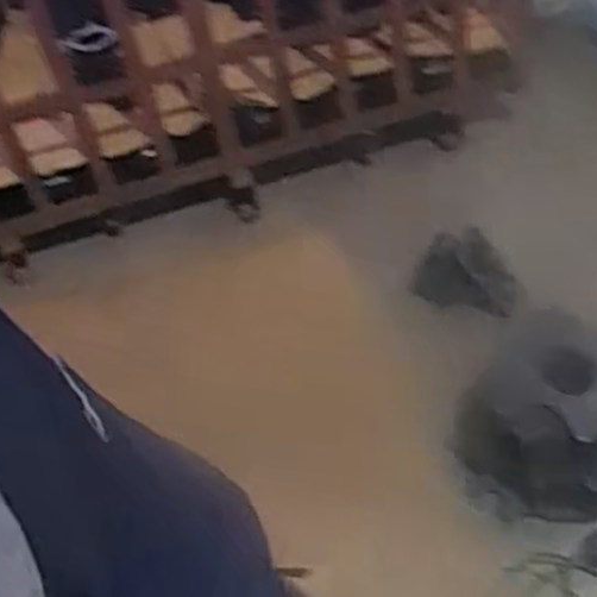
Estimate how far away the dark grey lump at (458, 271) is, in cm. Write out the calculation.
Endpoints: (409, 286), (520, 286)
True size ≈ 23.1 cm
Apparent size = 520 − 409 = 111 px
Focal length ≈ 880 px
Distance = focal length × true size / apparent size = 880 × 23.1 / 111 = 183.1 cm
